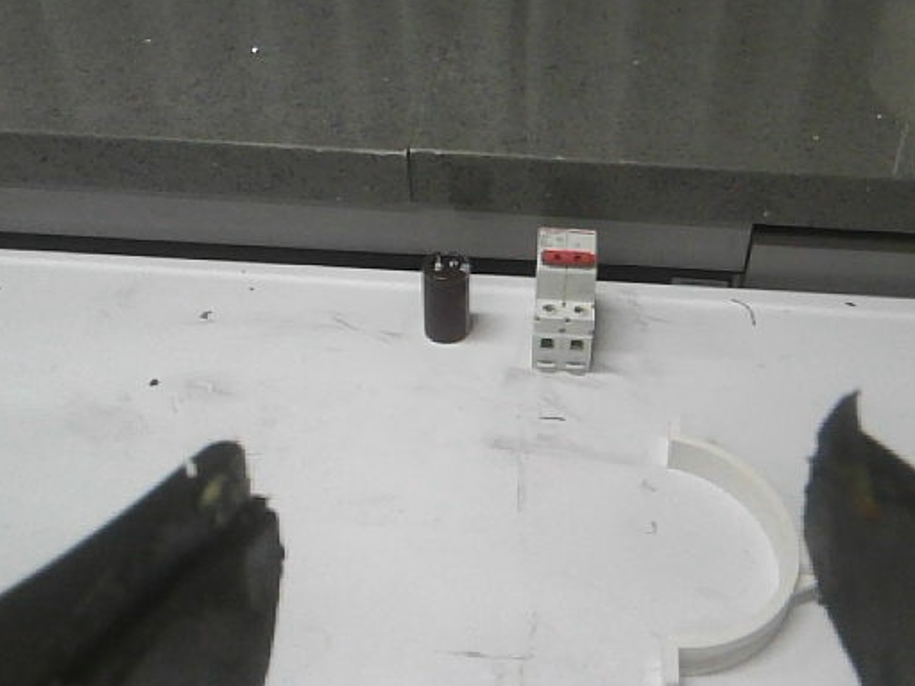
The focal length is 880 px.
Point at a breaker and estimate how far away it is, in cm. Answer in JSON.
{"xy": [561, 335], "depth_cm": 51.6}
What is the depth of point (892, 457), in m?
0.103
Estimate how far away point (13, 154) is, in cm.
57.8
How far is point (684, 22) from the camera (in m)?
0.766
